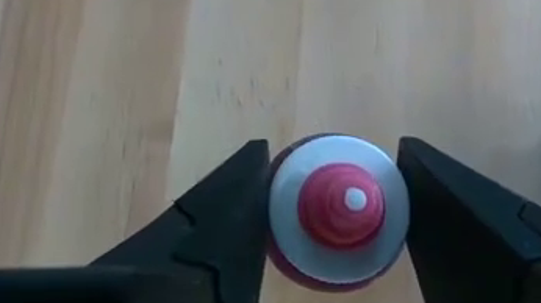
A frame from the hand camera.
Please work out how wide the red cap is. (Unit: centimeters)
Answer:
1.5 cm.
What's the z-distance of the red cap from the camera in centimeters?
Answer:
9.0 cm.
